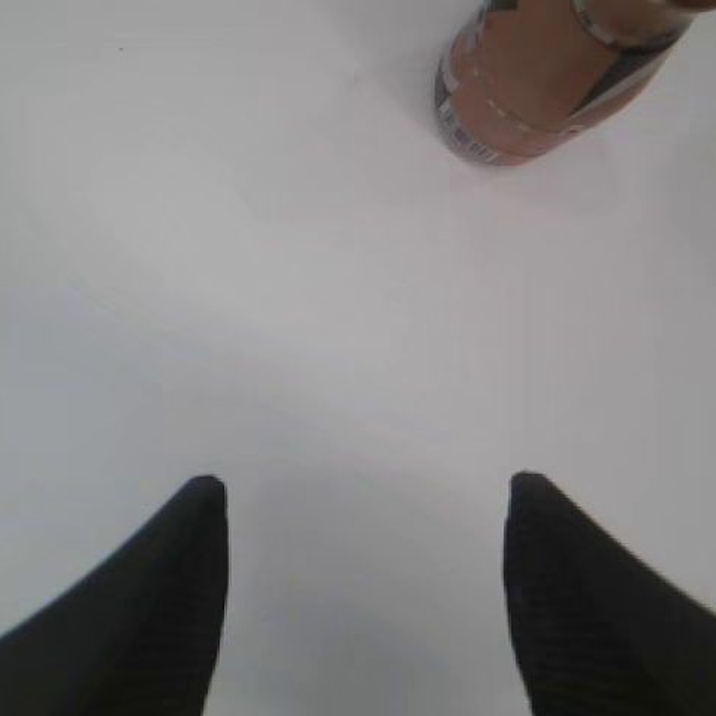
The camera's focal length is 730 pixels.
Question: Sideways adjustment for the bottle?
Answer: Right: 50 mm

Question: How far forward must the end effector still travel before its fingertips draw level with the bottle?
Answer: Approximately 129 mm

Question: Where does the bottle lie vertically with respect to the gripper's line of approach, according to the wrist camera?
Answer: Up: 67 mm

